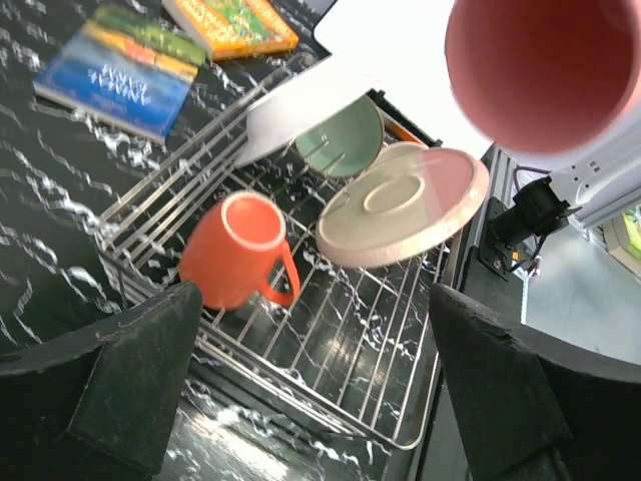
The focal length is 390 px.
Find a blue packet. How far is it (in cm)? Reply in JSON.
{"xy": [111, 81], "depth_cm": 48.2}
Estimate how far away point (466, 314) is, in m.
0.116
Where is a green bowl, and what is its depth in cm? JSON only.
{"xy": [341, 136], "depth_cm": 55.4}
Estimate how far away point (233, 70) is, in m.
0.621
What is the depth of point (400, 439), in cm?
43.7
